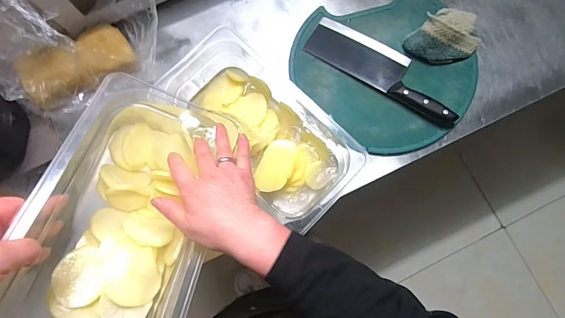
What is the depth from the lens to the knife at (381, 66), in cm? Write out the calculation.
Opposite edges: (311, 33), (458, 116)
Physical span parallel to the image plane ≈ 30.3 cm
Apparent span = √((458 - 311)² + (116 - 33)²) = 169 px
Focal length ≈ 330 px
Distance from the camera = focal length × physical span / apparent span = 330 × 30.3 / 169 = 59.2 cm
